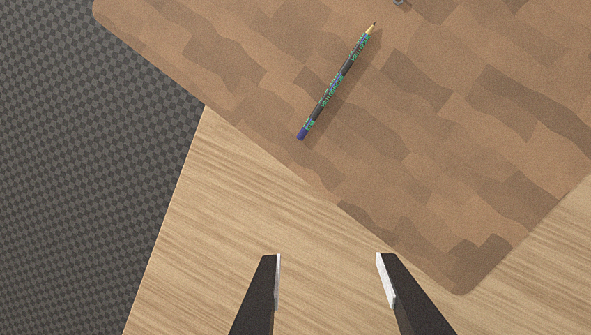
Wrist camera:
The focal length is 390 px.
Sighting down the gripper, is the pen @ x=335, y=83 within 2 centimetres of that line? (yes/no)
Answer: no
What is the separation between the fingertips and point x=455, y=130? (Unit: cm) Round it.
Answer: 31 centimetres
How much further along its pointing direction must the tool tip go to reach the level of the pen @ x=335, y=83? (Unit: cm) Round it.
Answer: 30 centimetres
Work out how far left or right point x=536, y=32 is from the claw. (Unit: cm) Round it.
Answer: right by 21 centimetres
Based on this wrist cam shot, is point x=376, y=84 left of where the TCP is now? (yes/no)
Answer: no
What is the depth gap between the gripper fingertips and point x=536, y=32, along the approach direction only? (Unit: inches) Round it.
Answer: 11 inches
